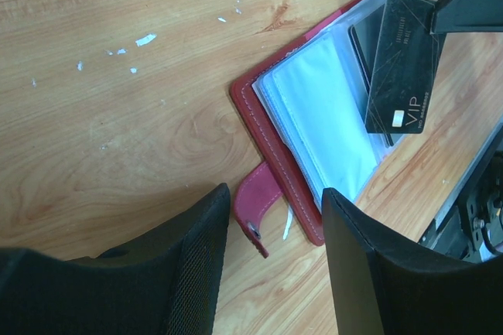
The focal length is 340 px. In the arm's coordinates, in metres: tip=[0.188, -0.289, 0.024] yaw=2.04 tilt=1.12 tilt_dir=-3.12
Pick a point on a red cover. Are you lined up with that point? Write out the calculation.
Red cover: at (283, 166)
Where the gripper would land, going straight down: (253, 192)
Offset right in the picture ~ 0.017 m
Offset up in the picture ~ 0.013 m
Picture right, in the arm's axes = (cos(yaw), sin(yaw)) = (cos(2.04), sin(2.04)) = (-0.452, 0.892)
Picture up, in the arm's axes = (-sin(yaw), cos(yaw)) = (-0.892, -0.452)
Move = offset right * picture right + offset up * picture up = 0.017 * (-0.452, 0.892) + 0.013 * (-0.892, -0.452) = (-0.019, 0.009) m
Target = tip + move = (0.188, -0.289) + (-0.019, 0.009) = (0.169, -0.280) m
Length of the move = sqrt((-0.019)**2 + 0.009**2) = 0.021 m
Lined up (within 0.02 m)? 0.021 >= 0.02, so no
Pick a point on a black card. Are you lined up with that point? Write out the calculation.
Black card: at (408, 52)
Where the gripper would land, going straight down: (253, 192)
Offset right in the picture ~ 0.097 m
Offset up in the picture ~ 0.087 m
Picture right, in the arm's axes = (cos(yaw), sin(yaw)) = (cos(2.04), sin(2.04)) = (-0.452, 0.892)
Picture up, in the arm's axes = (-sin(yaw), cos(yaw)) = (-0.892, -0.452)
Move = offset right * picture right + offset up * picture up = 0.097 * (-0.452, 0.892) + 0.087 * (-0.892, -0.452) = (-0.121, 0.047) m
Target = tip + move = (0.188, -0.289) + (-0.121, 0.047) = (0.067, -0.242) m
Length of the move = sqrt((-0.121)**2 + 0.047**2) = 0.130 m
Lined up (within 0.02 m)? 0.130 >= 0.02, so no
